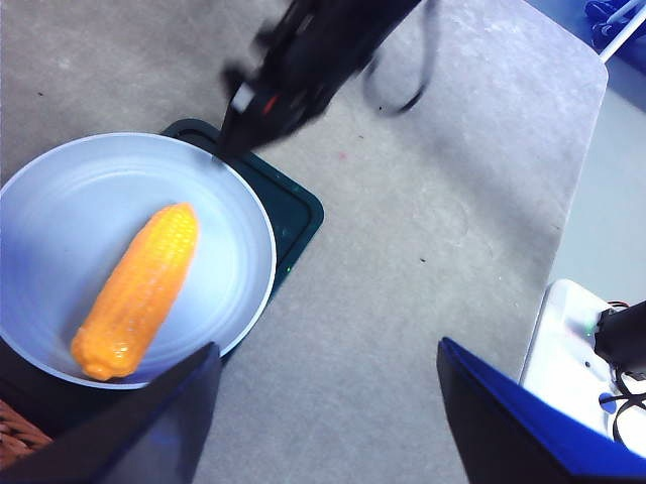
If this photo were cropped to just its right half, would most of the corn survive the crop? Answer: no
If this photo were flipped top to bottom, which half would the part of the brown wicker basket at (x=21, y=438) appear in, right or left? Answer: left
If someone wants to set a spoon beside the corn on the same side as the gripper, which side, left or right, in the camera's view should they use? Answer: right
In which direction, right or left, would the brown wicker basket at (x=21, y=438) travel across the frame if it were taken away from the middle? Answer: left
